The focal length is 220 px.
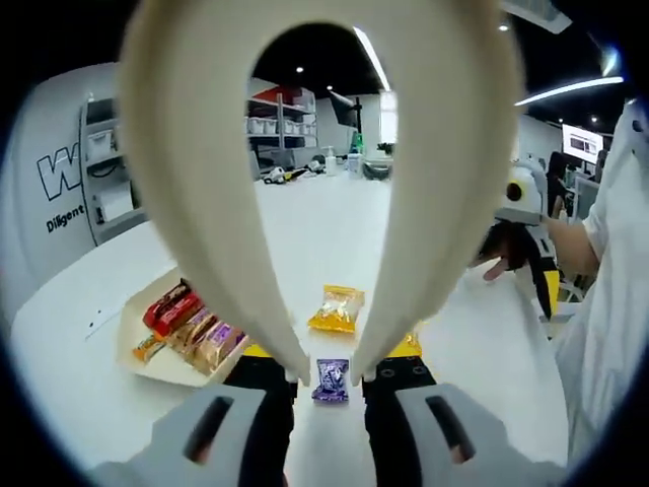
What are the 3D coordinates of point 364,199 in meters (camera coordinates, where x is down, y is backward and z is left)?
(-0.142, -0.684, -0.115)

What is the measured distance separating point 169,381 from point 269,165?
11.450ft

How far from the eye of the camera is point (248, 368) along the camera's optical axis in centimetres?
7.3

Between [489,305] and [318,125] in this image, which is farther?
[318,125]

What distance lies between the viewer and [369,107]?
13.325 feet

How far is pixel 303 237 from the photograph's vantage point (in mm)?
418

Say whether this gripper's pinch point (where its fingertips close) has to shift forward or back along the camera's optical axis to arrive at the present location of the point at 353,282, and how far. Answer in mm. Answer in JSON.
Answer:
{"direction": "forward", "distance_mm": 153}

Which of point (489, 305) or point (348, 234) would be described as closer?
point (489, 305)

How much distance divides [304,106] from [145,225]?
14.079 ft

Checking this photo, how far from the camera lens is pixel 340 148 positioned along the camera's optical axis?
4011 millimetres

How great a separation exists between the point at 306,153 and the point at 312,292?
123.97 inches

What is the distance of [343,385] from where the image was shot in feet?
0.456

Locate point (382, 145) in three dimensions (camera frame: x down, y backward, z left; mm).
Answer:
(-1746, -3486, -961)

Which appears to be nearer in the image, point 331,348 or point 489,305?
point 331,348

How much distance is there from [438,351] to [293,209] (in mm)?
531

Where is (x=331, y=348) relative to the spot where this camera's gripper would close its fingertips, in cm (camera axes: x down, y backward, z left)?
(4.7, -5.8, -0.4)

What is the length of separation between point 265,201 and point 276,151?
113.32 inches

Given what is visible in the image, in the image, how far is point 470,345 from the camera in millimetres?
162

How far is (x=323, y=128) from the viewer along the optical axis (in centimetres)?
408.6

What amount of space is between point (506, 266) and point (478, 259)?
0.051 m

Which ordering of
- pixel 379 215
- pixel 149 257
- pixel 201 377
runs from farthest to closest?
pixel 379 215, pixel 149 257, pixel 201 377

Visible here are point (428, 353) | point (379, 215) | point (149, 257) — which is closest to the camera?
point (428, 353)

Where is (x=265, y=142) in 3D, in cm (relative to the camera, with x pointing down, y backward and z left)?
(-162.1, -308.8, 103.6)

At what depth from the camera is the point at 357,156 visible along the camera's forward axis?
3.648ft

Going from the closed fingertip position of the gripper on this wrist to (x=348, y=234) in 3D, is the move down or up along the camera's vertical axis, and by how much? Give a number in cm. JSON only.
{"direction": "up", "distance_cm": 6.6}

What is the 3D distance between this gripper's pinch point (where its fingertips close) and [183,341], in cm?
15.1

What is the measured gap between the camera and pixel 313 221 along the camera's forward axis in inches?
19.83
